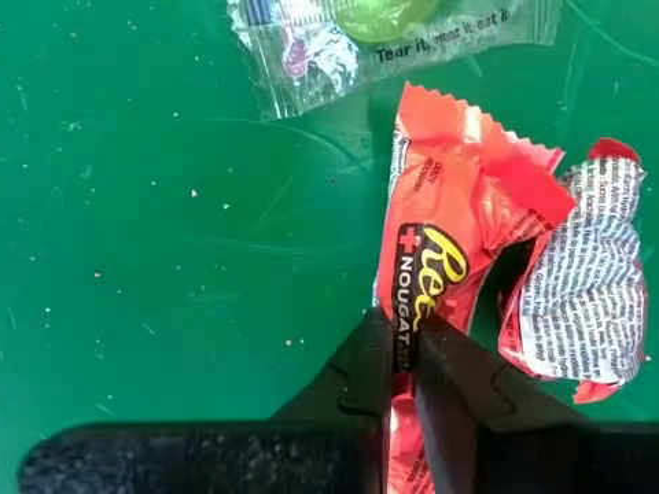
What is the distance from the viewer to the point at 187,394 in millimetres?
113

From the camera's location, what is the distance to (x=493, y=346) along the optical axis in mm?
120

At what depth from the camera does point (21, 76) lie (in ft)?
0.303

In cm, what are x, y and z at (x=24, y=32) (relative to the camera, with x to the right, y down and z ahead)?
(-5.9, -4.2, 9.1)

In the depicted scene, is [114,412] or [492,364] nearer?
[492,364]

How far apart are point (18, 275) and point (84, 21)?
5.5 cm

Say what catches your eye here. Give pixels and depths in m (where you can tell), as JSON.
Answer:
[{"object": "clear-wrapped sweet", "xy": [386, 33]}, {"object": "orange-red wrapped candy", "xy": [448, 247], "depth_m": 0.094}]

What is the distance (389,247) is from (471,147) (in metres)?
0.028

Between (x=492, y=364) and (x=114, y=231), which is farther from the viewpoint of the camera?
(x=114, y=231)

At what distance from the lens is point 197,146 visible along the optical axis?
0.100 m

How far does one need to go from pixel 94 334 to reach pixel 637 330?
129 mm

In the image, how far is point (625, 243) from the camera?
0.313 ft

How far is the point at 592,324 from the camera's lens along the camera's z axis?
10.0 cm

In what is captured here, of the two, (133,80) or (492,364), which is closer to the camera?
(492,364)

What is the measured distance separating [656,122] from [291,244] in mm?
104

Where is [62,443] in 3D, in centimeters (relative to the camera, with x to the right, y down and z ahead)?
(-2.2, 1.6, 3.7)

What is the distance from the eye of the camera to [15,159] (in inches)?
3.77

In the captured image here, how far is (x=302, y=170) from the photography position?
0.104m
